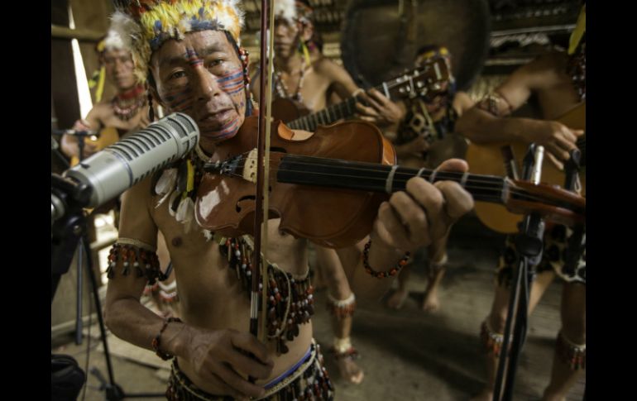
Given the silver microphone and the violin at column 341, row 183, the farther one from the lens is the violin.
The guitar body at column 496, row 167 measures 31.4 cm across.
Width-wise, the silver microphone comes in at 4.8 cm.
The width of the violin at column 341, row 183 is 16.8 cm.
